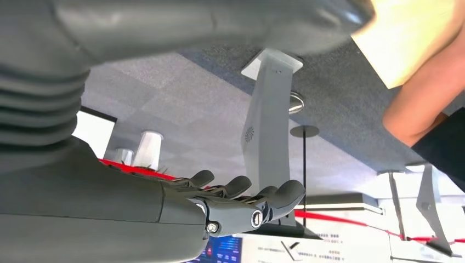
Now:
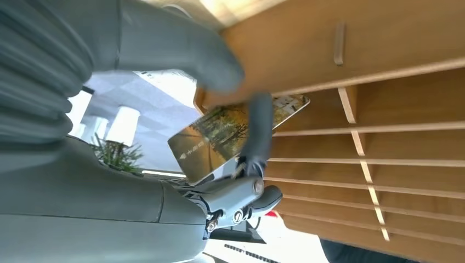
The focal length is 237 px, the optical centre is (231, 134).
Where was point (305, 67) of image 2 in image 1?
out of view
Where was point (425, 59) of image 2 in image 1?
out of view
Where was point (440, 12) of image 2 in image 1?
out of view
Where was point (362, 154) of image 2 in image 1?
out of view
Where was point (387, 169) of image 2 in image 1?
out of view
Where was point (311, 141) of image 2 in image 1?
out of view
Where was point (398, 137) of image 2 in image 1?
out of view
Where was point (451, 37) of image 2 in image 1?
out of view
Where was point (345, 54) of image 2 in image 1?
out of view
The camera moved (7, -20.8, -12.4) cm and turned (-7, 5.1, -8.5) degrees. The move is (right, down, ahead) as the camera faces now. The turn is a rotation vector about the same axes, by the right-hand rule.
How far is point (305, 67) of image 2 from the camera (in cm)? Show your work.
In image 1: out of view, so can't triangulate
Depth: about 12.5 cm
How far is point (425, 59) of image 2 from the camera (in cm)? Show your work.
In image 1: out of view, so can't triangulate
Depth: about 9.1 cm
